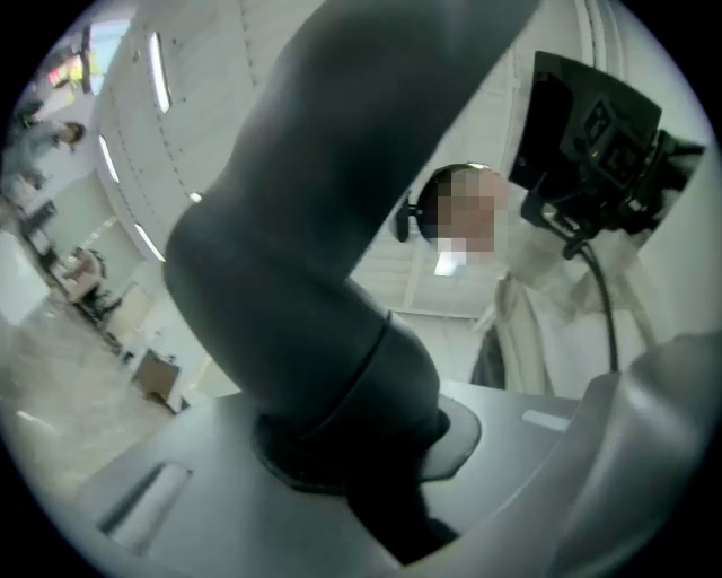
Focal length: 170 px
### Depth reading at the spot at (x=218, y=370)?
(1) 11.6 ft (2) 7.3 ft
2

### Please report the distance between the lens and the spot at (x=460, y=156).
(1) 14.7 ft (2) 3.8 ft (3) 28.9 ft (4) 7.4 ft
2

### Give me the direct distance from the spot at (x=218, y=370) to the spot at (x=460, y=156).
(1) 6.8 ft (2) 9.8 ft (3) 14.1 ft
3

